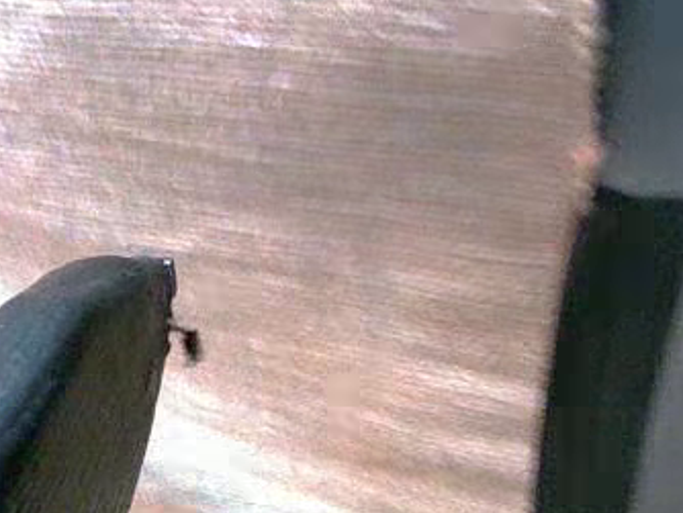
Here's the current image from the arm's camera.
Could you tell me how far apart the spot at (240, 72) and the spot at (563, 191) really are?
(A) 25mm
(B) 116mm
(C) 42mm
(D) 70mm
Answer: C
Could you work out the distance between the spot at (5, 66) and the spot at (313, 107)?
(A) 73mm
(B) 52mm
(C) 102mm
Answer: B
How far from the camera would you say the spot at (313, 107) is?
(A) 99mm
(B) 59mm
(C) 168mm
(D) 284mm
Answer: A
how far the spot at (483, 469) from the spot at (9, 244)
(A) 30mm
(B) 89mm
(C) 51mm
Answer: B
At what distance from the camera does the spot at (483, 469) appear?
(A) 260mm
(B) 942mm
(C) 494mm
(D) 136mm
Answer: D
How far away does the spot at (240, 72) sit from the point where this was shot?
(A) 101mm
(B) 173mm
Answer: A
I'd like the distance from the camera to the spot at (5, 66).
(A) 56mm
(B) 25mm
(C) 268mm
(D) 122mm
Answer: D
